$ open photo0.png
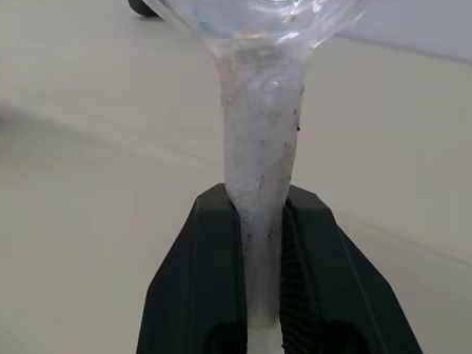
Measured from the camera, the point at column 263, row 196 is 7.8cm away.
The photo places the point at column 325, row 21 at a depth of 8.8cm.
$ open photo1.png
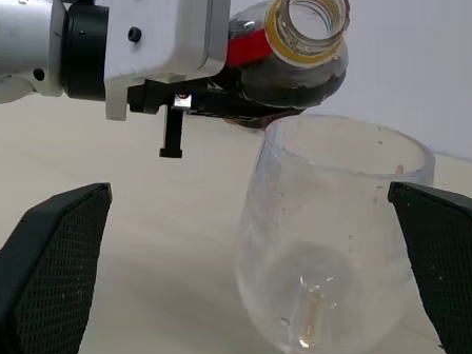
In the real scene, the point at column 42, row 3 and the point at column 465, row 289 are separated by 19.6cm, point to point.
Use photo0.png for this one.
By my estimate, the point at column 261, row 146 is 7.5cm from the camera.
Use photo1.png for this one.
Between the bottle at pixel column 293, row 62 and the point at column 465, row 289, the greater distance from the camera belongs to the bottle at pixel column 293, row 62.
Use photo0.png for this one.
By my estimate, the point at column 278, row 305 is 8.6cm from the camera.
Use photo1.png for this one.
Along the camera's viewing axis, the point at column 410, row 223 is 9.8cm out.
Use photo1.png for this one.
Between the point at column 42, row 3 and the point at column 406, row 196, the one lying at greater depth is the point at column 42, row 3.
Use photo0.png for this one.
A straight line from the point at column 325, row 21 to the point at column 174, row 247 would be 5.7cm long.
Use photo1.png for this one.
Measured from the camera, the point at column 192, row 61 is 14.8cm away.
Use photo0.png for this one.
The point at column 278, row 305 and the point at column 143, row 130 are 22.2cm apart.
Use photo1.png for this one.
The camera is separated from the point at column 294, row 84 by 18.4cm.
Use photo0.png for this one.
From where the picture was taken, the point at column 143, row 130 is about 28.7cm away.
